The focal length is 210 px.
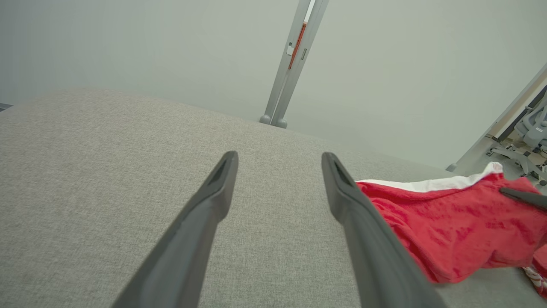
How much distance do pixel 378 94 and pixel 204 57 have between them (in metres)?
0.64

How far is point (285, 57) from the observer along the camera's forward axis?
0.68 metres

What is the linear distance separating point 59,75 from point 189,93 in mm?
420

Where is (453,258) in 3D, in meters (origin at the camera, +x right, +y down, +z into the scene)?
(0.233, 0.147, 0.258)

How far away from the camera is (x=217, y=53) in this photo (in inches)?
25.73

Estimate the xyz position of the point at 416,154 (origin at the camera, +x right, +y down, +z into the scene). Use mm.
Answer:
(678, 39, 973)

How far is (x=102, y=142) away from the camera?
268 mm

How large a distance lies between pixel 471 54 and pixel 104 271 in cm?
111.0

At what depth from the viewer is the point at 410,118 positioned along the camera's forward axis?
33.61 inches

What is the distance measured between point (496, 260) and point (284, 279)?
11.61 inches

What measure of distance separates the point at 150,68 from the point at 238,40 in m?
0.30

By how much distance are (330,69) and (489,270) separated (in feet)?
2.08

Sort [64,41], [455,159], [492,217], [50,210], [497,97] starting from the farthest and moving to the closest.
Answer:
[455,159] → [497,97] → [64,41] → [492,217] → [50,210]

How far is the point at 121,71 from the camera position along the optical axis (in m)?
0.65

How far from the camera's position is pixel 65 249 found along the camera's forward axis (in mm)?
163

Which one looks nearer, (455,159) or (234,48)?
(234,48)

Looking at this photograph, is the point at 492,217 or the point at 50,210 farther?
the point at 492,217

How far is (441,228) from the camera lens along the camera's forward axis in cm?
28.6

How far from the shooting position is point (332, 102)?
78.2cm

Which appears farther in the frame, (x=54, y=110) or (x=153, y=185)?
(x=54, y=110)

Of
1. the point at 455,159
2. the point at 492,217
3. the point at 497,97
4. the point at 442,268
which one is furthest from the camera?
the point at 455,159

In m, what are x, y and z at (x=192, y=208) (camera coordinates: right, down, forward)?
(-0.028, 0.021, 0.070)

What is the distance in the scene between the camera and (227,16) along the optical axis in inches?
23.53
